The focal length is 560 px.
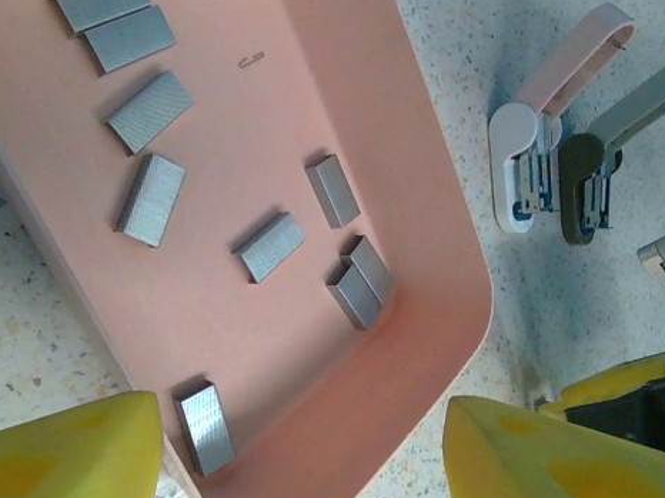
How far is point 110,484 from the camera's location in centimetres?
7.0

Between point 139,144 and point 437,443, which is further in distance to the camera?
point 437,443

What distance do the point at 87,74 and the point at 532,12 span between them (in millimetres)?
270

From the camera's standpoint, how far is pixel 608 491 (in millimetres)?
73

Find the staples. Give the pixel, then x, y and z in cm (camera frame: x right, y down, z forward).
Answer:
(151, 113), at (-5.4, -4.1, 16.2)

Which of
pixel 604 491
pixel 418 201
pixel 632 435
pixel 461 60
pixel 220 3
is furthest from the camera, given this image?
pixel 461 60

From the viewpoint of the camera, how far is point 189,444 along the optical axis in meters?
0.175

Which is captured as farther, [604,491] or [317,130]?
[317,130]

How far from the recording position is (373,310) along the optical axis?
8.82 inches

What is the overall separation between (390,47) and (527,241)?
0.169 metres

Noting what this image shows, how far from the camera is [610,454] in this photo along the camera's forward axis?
0.239 ft

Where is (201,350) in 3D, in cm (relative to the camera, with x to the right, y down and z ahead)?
(-4.2, 3.3, 17.9)

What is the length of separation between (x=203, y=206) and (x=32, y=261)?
55 millimetres

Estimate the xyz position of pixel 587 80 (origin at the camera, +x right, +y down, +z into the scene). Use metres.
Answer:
(0.124, -0.082, 0.274)

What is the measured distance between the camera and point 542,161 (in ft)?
0.945

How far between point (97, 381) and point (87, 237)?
4.2cm

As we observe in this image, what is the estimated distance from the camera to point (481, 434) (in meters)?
0.079

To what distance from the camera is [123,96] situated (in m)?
0.160

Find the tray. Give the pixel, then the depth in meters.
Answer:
(415,123), 0.197 meters
